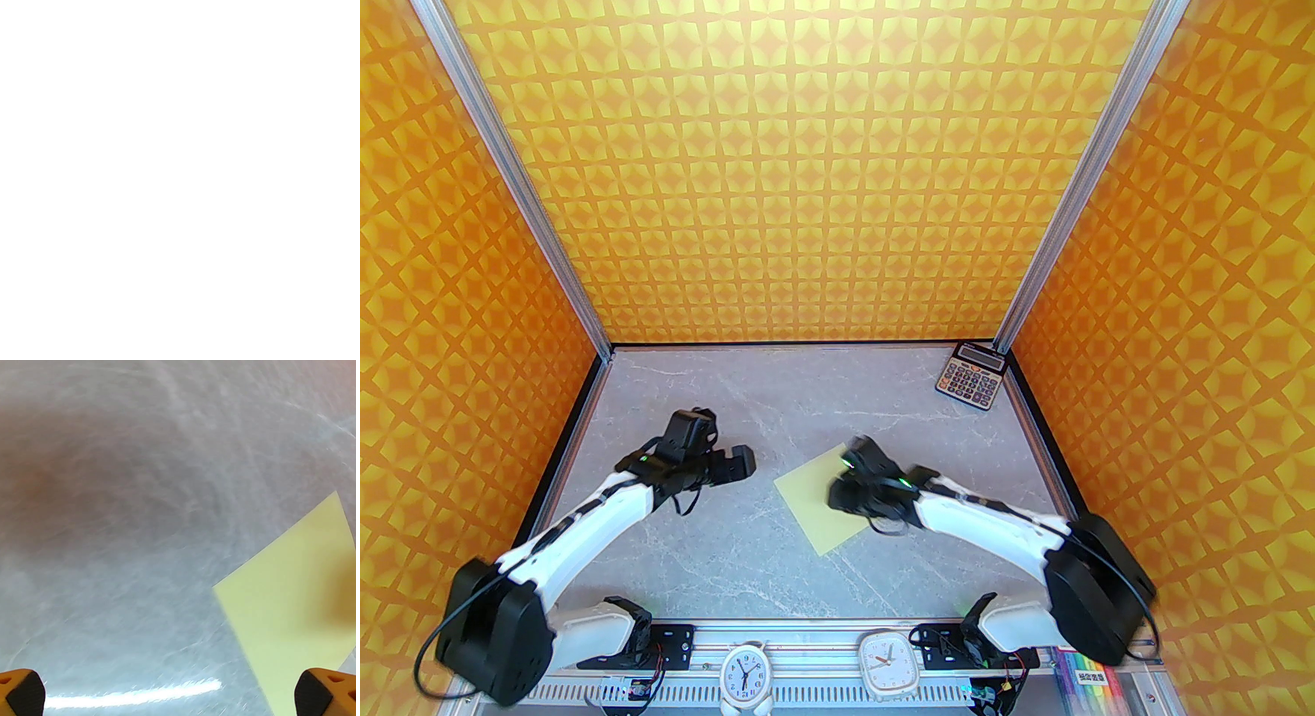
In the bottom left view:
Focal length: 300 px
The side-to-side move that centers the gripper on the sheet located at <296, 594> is 14.2cm to the right.
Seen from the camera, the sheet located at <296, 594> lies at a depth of 26.0cm.
